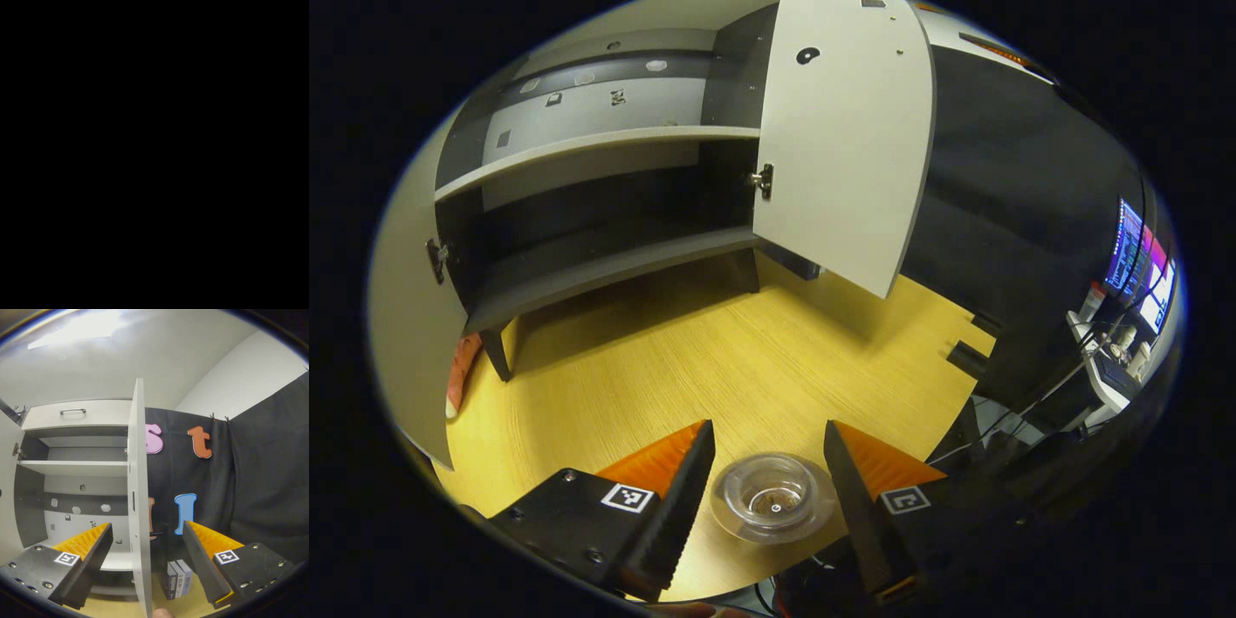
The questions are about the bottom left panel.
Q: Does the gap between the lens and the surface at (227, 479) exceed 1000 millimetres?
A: No
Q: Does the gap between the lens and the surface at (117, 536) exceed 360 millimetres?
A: Yes
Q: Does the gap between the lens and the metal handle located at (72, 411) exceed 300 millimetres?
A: Yes
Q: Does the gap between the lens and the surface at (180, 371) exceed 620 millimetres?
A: Yes
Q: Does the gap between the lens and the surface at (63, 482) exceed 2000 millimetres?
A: No
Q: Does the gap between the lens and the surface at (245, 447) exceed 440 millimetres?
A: Yes
